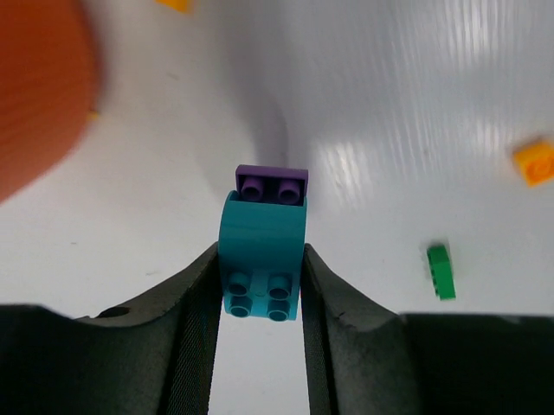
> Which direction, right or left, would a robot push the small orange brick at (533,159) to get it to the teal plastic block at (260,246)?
left
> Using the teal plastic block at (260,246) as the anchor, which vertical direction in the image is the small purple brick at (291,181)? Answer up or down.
up
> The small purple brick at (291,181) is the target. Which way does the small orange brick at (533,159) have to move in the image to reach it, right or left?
left
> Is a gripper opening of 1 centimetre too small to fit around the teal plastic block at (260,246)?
yes
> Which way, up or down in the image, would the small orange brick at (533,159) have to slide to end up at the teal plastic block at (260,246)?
down
